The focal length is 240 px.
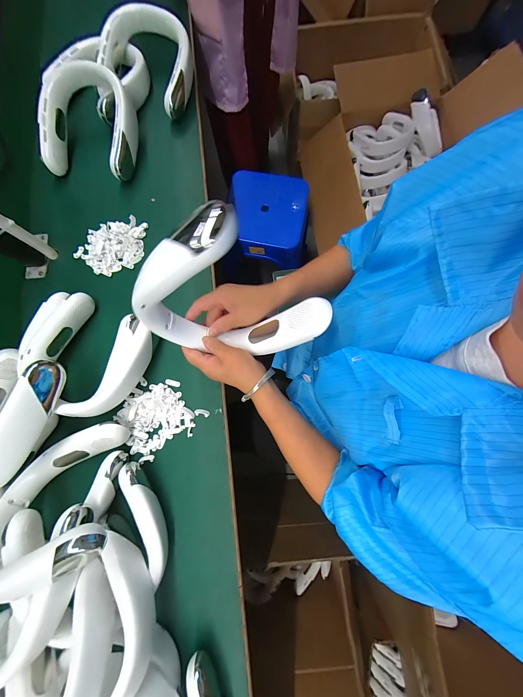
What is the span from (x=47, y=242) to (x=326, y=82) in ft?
6.036

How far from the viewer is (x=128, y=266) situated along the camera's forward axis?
493 mm

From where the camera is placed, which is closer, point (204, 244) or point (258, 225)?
point (204, 244)

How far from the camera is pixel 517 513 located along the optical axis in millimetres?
124

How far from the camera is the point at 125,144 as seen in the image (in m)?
0.497

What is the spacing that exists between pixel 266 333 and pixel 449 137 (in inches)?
61.34

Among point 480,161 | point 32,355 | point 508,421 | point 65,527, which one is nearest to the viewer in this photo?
point 508,421

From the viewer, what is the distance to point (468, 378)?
168 millimetres

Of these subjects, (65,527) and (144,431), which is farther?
(144,431)

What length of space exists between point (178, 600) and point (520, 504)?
1.569 ft

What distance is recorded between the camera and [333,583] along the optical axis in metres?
0.856

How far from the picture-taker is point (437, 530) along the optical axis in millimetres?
162

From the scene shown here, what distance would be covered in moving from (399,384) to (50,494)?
1.809 feet

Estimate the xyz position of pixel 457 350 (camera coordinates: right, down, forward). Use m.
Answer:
(0.153, 0.002, 0.185)

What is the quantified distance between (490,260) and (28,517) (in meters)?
0.617

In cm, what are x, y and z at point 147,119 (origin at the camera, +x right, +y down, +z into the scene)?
(-26.5, -53.4, 55.1)

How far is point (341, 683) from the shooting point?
636mm

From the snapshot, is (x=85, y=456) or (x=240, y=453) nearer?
(x=85, y=456)

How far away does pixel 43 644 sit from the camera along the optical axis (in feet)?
1.022

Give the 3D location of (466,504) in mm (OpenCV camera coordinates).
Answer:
(119, 90, 137)

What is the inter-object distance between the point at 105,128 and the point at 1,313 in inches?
20.00

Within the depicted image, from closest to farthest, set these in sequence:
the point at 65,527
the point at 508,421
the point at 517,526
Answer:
1. the point at 517,526
2. the point at 508,421
3. the point at 65,527

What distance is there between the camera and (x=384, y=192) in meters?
0.955
